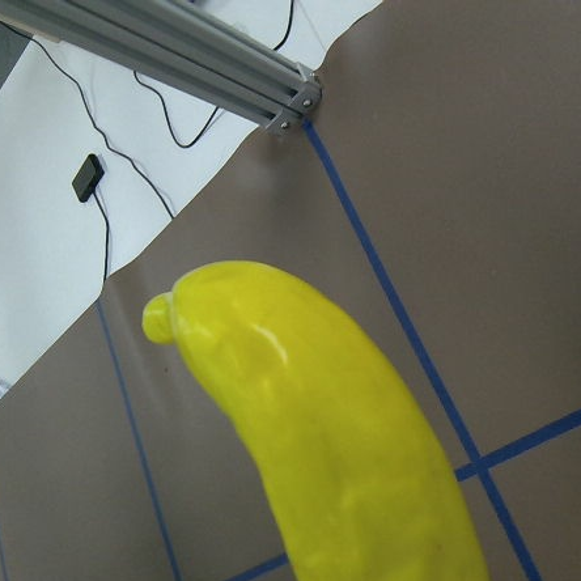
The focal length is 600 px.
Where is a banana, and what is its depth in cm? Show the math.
Location: (365, 497)
Edge pixels: (267, 494), (417, 406)
Size in the image = √((417 - 267)² + (494 - 406)²) = 174 px
Physical size ≈ 3.9 cm
Depth = focal length · physical size / size in the image = 600 · 3.9 / 174 = 13.4 cm
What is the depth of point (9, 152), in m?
1.213
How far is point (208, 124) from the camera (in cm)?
85.3
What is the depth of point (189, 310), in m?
0.141
